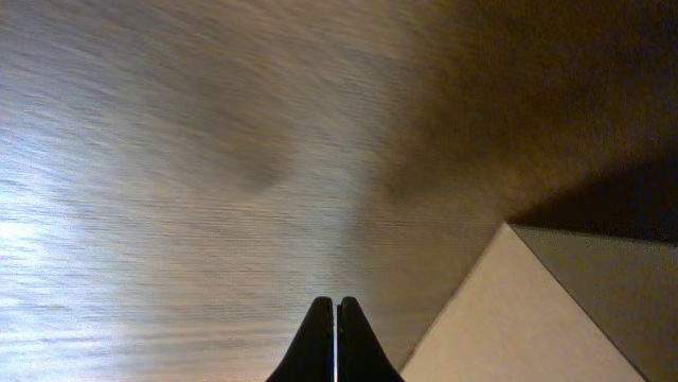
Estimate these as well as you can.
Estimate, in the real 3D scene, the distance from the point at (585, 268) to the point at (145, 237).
around 148 millimetres
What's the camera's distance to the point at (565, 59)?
around 98 millimetres
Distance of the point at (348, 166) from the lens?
around 107 millimetres
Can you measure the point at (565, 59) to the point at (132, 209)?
around 135 millimetres
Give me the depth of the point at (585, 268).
around 118 millimetres
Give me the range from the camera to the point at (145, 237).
around 110 millimetres
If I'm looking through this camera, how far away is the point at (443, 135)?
around 106 millimetres
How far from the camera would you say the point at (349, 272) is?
around 135 millimetres
